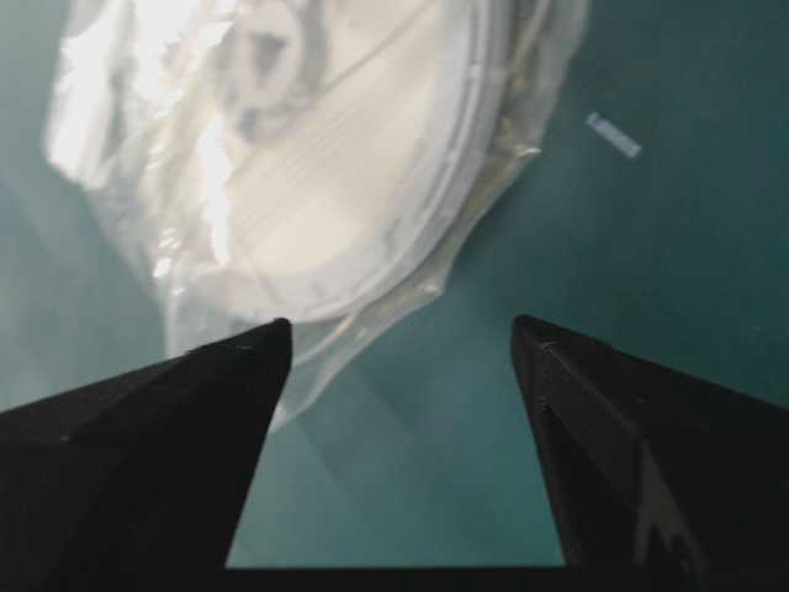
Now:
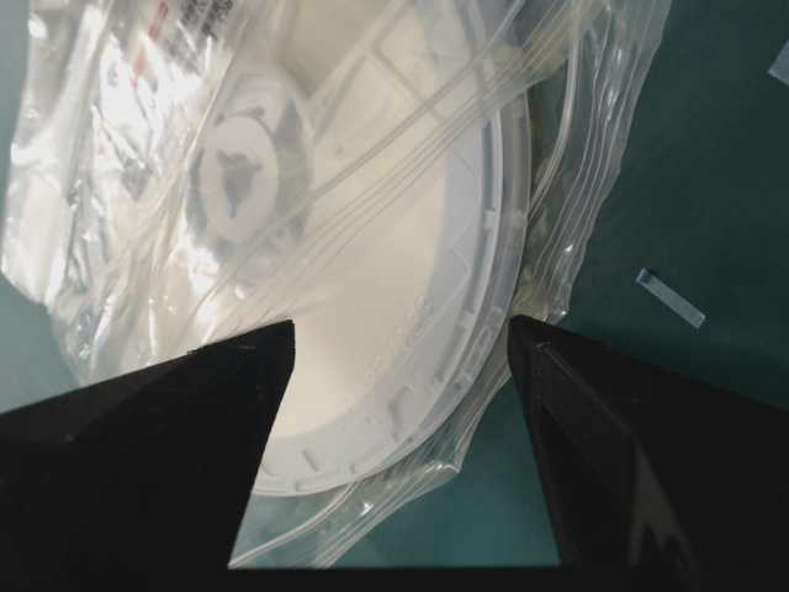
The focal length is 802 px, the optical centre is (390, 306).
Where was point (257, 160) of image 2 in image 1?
[284, 38]
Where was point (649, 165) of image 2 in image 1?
[602, 24]
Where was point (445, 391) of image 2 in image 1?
[432, 223]
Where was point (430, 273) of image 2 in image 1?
[425, 124]
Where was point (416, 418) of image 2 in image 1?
[407, 248]
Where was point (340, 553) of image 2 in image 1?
[339, 371]
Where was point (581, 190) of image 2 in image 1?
[549, 47]
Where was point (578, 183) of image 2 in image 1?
[547, 41]
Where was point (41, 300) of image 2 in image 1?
[80, 179]
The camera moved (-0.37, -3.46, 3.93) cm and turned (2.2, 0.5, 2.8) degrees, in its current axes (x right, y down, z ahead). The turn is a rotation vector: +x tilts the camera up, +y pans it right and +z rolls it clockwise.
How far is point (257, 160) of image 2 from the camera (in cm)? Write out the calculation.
Same point in image 1: (284, 38)
Lens distortion: small
Without the rotation = (284, 38) rotated by (-2.2, -0.5, -2.8) degrees = (266, 77)
Disparity in y = 77 - 160 = -83 px
Pixels from centre = 77 - 306 = -229 px
Depth = (focal length × move down - pixels from centre × move ahead) / disparity = (802 × (-3.46) - (-229) × 3.93) / (-83) = (-2774.92 - (-899.97)) / (-83) = -1874.95 / (-83) = 22.6 cm
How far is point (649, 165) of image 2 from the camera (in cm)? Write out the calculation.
Same point in image 1: (602, 24)
Lens distortion: small
Without the rotation = (602, 24) rotated by (-2.2, -0.5, -2.8) degrees = (579, 49)
Disparity in y = 49 - 165 = -116 px
Pixels from centre = 49 - 306 = -257 px
Depth = (focal length × move down - pixels from centre × move ahead) / disparity = (802 × (-3.46) - (-257) × 3.93) / (-116) = (-2774.92 - (-1010.01)) / (-116) = -1764.91 / (-116) = 15.2 cm
